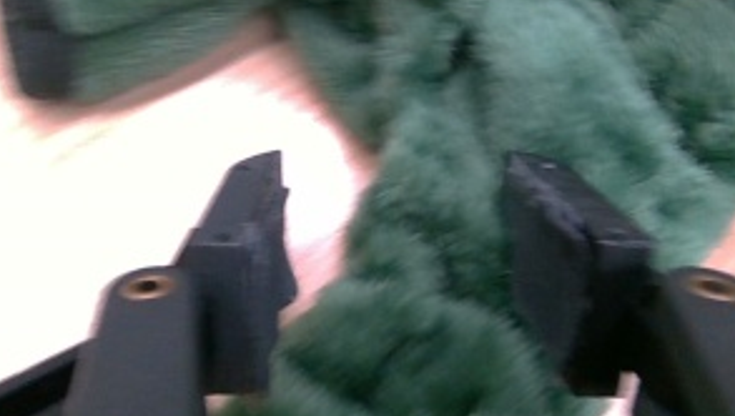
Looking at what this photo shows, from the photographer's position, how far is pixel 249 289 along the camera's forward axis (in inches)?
2.84

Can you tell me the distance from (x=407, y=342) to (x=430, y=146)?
0.036 m

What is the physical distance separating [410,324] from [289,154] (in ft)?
0.148

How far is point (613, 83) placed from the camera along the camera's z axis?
114mm

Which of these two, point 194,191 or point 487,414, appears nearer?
point 487,414

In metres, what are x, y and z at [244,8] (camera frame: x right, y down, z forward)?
(-0.027, -0.044, 0.116)

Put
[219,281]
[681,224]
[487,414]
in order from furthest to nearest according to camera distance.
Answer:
1. [681,224]
2. [487,414]
3. [219,281]

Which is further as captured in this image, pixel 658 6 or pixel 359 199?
pixel 658 6

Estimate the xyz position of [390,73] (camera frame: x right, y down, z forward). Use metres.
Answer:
(0.004, -0.027, 0.110)

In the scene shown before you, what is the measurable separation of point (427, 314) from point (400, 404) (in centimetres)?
1.5

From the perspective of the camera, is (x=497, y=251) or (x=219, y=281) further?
(x=497, y=251)

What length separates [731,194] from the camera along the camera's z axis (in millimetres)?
122

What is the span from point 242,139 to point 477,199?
0.055m

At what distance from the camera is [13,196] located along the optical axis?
0.109 meters

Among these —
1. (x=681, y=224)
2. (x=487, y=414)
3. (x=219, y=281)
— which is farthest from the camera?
(x=681, y=224)

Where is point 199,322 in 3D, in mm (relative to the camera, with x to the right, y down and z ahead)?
(-20, 14, 65)

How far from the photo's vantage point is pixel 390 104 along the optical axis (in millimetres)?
108

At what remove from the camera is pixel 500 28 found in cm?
11.4

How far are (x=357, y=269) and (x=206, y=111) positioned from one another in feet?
0.180

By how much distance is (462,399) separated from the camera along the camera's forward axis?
0.303 feet

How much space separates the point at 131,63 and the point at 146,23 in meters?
0.012

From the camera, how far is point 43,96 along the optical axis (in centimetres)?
11.4

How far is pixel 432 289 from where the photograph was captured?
9.7 centimetres
